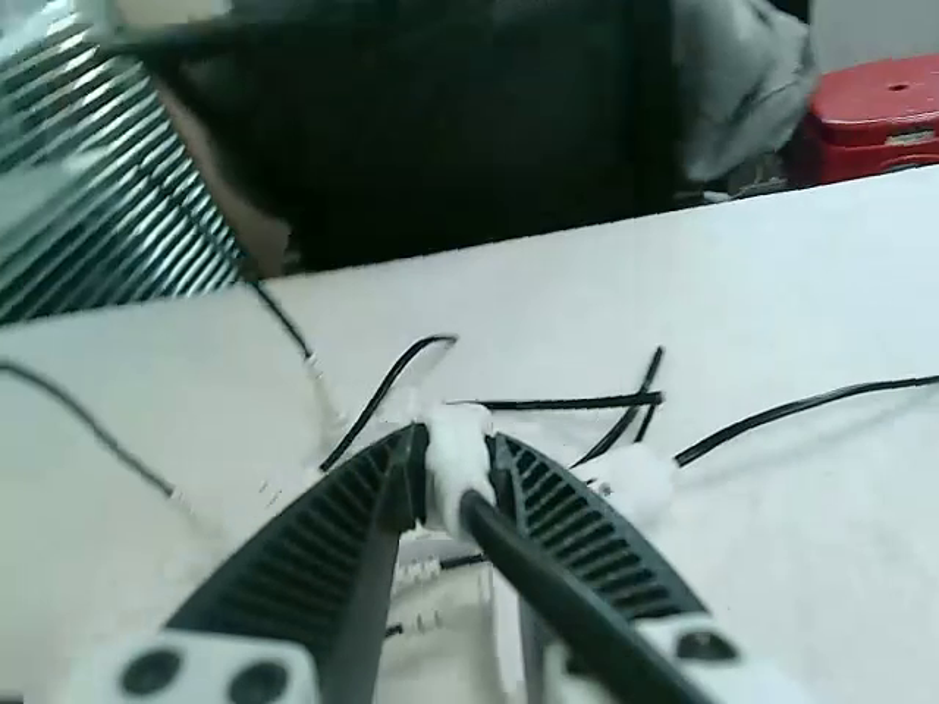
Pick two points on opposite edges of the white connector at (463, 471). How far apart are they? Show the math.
Real size ≈ 1.3 cm
Endpoints: (426, 472), (490, 471)
Size in the image = sqrt((490 - 426)^2 + (472 - 471)^2) = 64 px
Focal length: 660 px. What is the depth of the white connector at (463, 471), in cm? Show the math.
Depth = focal length * real size / size in the image = 660 * 1.3 / 64 = 13.4 cm
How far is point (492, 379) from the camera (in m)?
0.376
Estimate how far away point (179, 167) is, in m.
0.876
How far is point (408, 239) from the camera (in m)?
0.640
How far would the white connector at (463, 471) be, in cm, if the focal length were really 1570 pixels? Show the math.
Depth = focal length * real size / size in the image = 1570 * 1.3 / 64 = 31.9 cm
